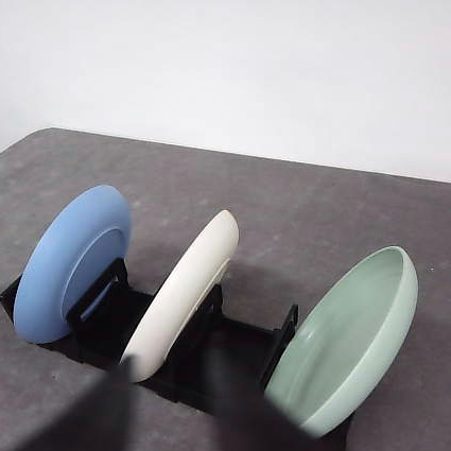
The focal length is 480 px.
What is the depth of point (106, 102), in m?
0.978
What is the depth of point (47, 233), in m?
0.463
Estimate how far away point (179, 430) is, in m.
0.481
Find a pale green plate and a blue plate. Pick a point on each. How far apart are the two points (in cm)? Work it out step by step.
Pale green plate: pixel (345, 345), depth ≈ 45.0 cm
Blue plate: pixel (88, 236), depth ≈ 49.1 cm
Difference across the image ≈ 26.8 cm
Depth difference = 49.1 − 45.0 = 4.1 cm
Straight-line distance = √(difference across the image² + depth difference²) = √(26.8² + 4.1²) = 27.1 cm
